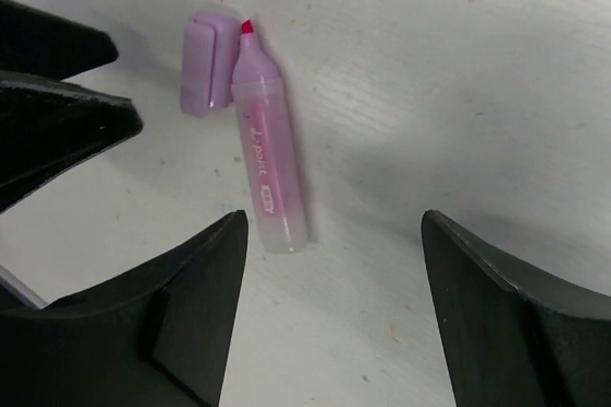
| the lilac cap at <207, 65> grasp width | 22 mm |
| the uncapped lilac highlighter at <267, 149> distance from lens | 182 mm |
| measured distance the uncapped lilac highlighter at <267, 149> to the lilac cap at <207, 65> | 44 mm |
